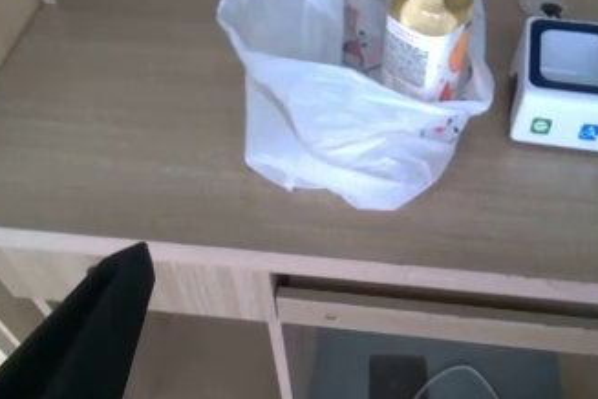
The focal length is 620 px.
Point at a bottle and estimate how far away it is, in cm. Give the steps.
Pixel: (430, 2)
Edge pixels: (389, 15), (468, 27)
Span in the image = sqrt((468 - 389)^2 + (27 - 15)^2) = 80 px
True span ≈ 6.2 cm
Depth = focal length * true span / span in the image = 620 * 6.2 / 80 = 48.0 cm
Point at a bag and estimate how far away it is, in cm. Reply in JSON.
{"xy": [346, 138], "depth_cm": 48.0}
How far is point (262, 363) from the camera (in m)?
1.081
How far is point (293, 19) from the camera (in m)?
0.618
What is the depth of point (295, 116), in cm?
49.4
